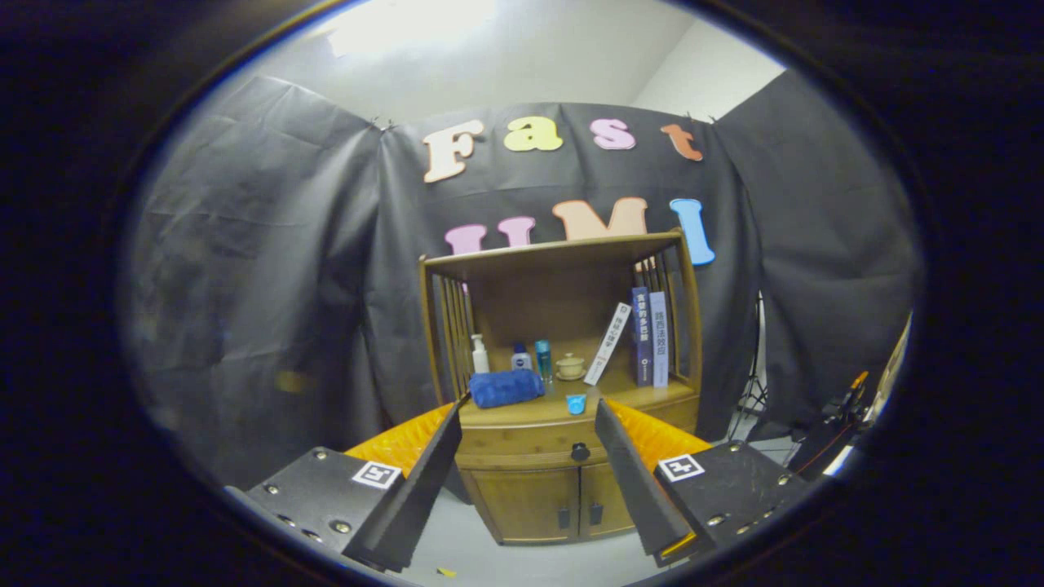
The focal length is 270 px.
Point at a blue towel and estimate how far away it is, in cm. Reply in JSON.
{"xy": [502, 388], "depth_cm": 58.8}
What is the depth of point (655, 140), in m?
0.89
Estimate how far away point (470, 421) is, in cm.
50.4
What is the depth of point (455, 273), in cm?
64.8
